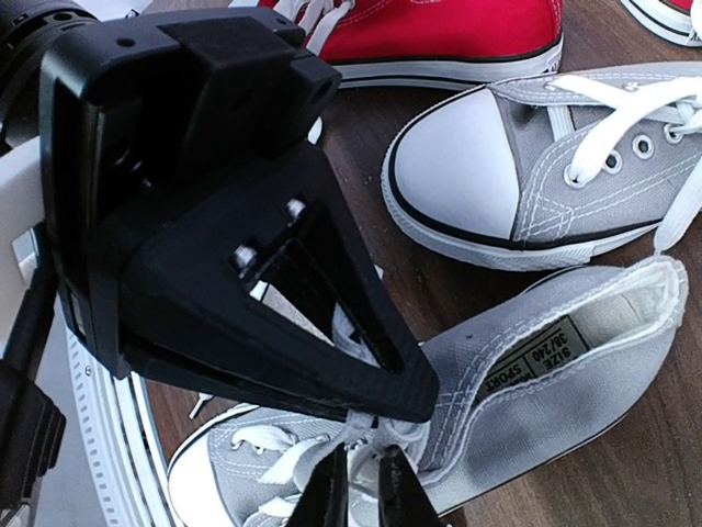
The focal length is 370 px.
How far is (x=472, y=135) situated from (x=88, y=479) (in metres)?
0.422

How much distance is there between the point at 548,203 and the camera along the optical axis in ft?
0.390

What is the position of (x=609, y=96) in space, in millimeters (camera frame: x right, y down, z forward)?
(90, -59, 102)

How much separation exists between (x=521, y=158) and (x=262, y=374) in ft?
0.372

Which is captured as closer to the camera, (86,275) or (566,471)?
(86,275)

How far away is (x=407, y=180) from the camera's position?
144mm

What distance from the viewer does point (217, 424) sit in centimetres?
16.0

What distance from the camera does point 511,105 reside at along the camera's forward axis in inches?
5.20

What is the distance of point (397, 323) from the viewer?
0.099m

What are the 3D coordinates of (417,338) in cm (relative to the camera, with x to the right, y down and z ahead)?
(2.9, 3.6, 17.1)

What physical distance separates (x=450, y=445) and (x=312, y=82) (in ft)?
0.330

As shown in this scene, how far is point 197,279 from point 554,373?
0.106 m

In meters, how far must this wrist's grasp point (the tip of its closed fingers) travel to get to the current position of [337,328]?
0.038

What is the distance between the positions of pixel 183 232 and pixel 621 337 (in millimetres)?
119

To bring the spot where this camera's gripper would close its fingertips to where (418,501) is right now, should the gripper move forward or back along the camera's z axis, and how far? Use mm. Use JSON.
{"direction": "back", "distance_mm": 29}

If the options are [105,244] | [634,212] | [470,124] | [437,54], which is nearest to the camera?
[105,244]

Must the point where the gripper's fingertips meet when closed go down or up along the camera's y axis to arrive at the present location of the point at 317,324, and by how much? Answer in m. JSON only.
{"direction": "up", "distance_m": 0.035}

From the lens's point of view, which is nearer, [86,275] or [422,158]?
[86,275]

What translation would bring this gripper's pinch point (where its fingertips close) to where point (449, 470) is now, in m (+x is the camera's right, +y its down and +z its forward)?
(0.025, 0.007, 0.003)

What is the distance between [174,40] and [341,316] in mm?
78

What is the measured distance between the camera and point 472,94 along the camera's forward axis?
0.146 metres

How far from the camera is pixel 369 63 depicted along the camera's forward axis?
0.613 ft

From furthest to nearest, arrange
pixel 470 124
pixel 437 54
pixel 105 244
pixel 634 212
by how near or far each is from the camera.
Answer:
pixel 437 54 > pixel 470 124 > pixel 634 212 > pixel 105 244

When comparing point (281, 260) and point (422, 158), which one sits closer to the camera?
point (281, 260)

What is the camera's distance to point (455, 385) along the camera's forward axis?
99 millimetres

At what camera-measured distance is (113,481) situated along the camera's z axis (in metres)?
0.238

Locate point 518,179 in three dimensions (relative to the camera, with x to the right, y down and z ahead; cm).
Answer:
(5.8, -2.9, 12.3)
